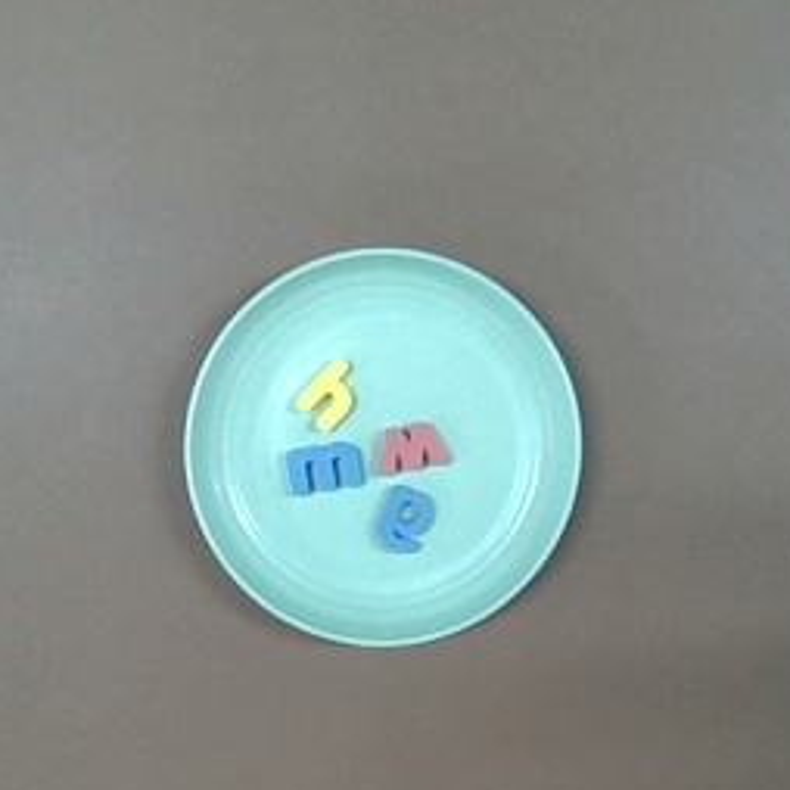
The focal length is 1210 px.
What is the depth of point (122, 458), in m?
0.636
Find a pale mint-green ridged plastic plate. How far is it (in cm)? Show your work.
Pixel: (443, 349)
Edge pixels: (185, 447), (580, 447)
Span in the image = 580 − 185 = 395 px
Physical span ≈ 20.0 cm
Depth = focal length × physical span / span in the image = 1210 × 20.0 / 395 = 61.3 cm
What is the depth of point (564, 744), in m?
0.660
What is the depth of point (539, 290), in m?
0.622
